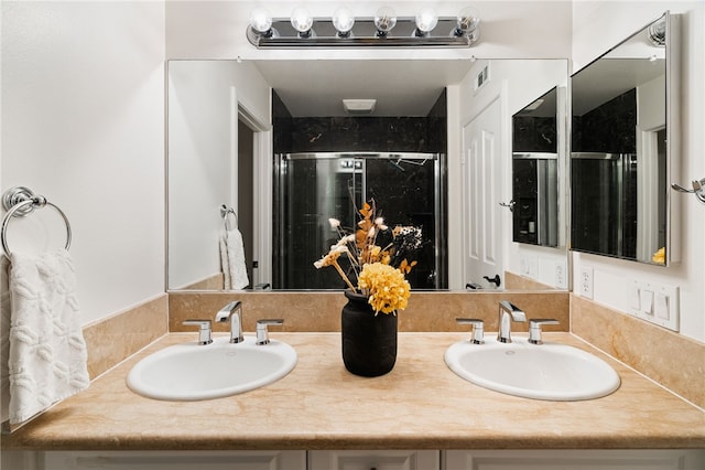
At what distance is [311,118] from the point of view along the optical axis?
1.44m

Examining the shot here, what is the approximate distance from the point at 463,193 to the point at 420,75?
1.62ft

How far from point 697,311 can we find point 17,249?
5.11ft

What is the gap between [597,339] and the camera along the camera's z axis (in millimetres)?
1241

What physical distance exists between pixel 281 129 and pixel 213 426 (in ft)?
3.46

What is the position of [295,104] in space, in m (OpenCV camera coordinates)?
(-0.22, -0.51, 1.44)

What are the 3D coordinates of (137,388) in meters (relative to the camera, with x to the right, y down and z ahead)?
(-0.56, 0.40, 0.96)

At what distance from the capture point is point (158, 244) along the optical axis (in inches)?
54.8

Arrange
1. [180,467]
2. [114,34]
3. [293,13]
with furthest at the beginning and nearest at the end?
[293,13] → [114,34] → [180,467]

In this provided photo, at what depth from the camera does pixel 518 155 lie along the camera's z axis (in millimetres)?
1427

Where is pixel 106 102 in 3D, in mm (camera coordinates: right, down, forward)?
(-723, -390, 1076)

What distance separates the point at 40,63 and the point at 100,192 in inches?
13.4

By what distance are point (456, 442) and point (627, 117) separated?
100 centimetres

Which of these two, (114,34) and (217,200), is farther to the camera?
(217,200)

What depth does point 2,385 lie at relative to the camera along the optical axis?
2.41 ft

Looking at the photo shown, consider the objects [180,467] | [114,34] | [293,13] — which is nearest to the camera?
[180,467]

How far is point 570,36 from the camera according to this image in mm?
1425

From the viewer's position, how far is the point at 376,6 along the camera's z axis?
4.74ft

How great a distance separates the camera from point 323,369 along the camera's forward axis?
3.60ft

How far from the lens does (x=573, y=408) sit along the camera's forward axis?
87 cm

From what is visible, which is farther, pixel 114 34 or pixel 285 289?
pixel 285 289

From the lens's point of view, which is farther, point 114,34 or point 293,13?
point 293,13

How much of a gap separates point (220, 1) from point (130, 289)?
3.73 feet
